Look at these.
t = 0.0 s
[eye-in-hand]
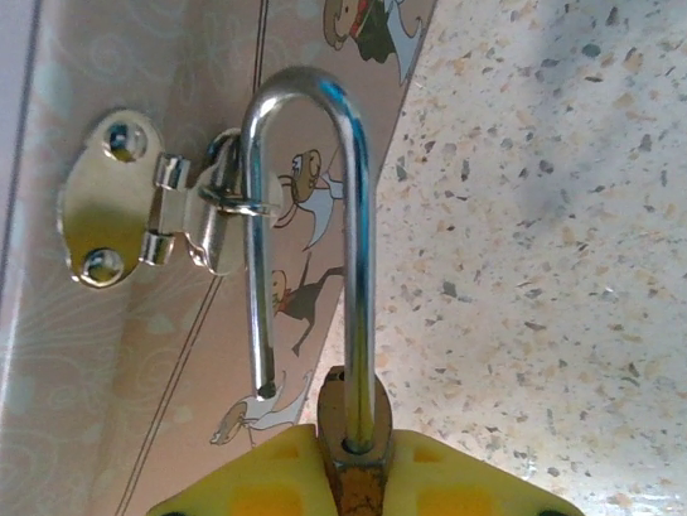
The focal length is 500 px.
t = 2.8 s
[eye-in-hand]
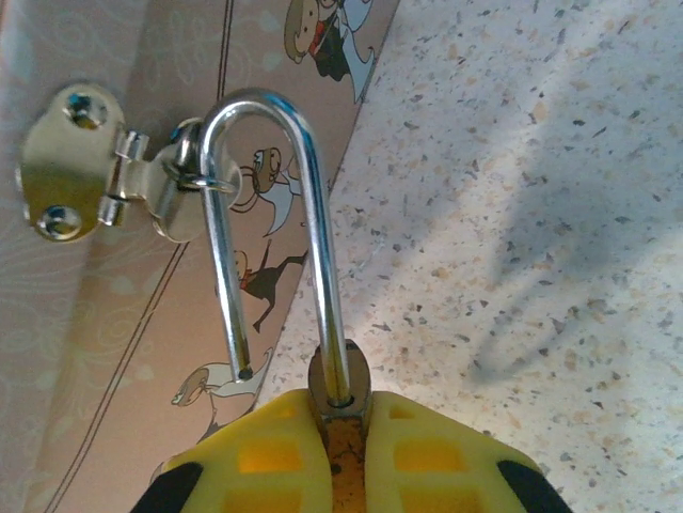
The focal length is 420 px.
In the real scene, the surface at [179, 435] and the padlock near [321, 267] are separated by 8 cm, point to point.
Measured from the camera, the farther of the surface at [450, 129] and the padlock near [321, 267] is the surface at [450, 129].
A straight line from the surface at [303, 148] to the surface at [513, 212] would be 6 cm long.
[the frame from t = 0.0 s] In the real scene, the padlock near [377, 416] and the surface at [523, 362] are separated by 5 cm, point to point.
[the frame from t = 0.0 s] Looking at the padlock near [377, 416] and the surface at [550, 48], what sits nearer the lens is the padlock near [377, 416].
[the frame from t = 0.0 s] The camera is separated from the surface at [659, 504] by 10 cm.
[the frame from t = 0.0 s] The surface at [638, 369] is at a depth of 10 cm.
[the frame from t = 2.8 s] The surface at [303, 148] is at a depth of 6 cm.
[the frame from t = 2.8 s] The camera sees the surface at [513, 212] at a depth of 10 cm.
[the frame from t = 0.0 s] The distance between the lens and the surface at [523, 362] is 11 cm.
